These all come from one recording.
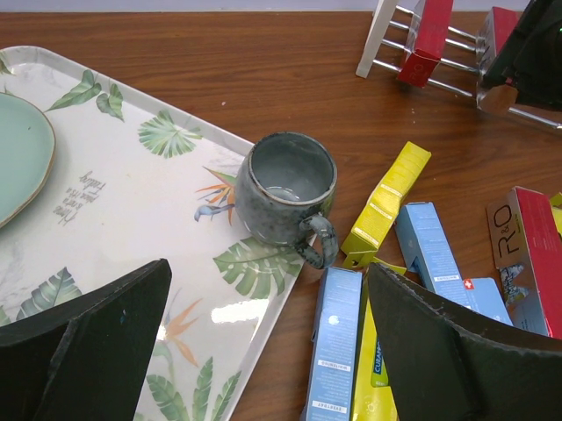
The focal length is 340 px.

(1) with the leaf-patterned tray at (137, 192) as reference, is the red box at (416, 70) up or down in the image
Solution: Up.
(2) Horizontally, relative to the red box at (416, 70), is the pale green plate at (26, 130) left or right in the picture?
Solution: Left.
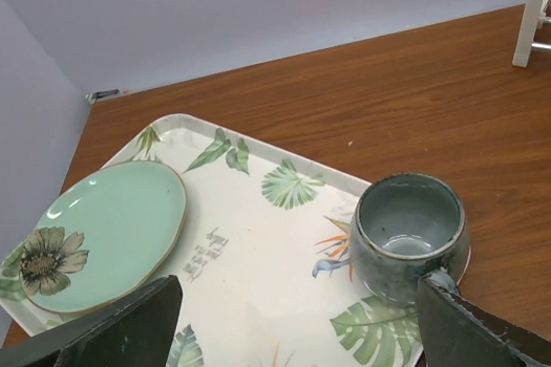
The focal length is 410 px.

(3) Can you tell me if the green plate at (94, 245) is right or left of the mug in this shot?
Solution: Left.
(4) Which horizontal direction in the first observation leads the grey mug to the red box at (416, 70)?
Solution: Right.
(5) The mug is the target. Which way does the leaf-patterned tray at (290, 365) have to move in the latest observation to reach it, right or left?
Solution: Right.
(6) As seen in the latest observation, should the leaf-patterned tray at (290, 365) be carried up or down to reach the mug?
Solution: Up.
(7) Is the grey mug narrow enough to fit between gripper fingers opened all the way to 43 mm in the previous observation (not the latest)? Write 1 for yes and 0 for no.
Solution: 0
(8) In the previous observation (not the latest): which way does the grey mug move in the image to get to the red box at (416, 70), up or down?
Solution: Up.
